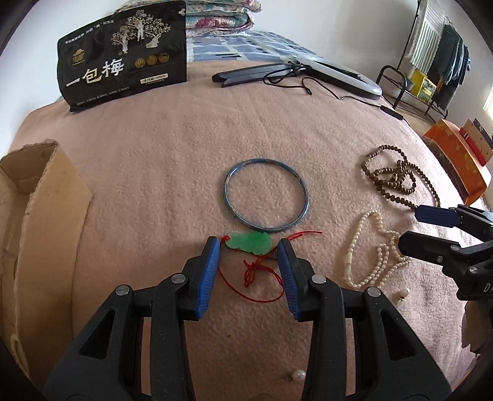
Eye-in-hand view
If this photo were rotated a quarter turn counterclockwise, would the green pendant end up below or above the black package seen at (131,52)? above
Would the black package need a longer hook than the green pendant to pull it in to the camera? yes
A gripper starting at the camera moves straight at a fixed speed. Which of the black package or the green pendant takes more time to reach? the black package
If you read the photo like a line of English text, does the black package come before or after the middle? before
